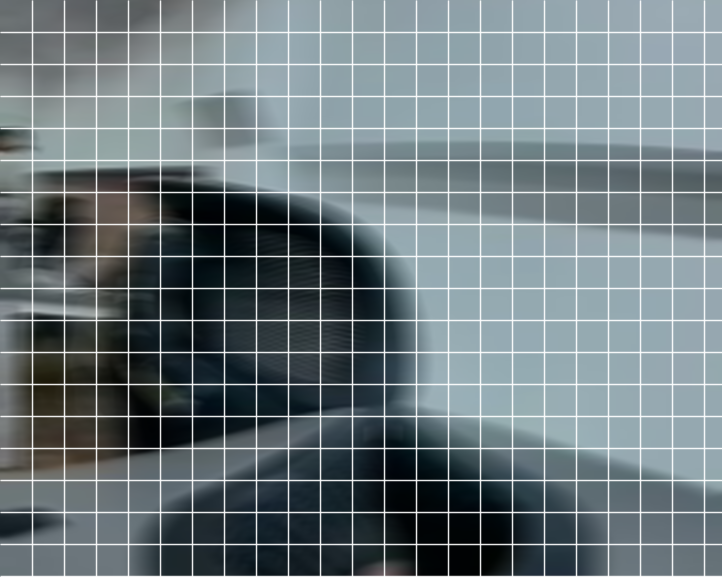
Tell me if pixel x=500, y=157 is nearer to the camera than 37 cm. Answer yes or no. No
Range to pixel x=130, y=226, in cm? Approx. 222.9 cm
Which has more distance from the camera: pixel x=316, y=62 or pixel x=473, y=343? Pixel x=316, y=62
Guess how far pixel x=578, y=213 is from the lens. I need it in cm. Approx. 83.4 cm
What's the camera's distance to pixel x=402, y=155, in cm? Approx. 105.4 cm
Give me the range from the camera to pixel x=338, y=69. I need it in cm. Approx. 111.3 cm
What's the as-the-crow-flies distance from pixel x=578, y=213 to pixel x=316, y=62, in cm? Approx. 101.6 cm
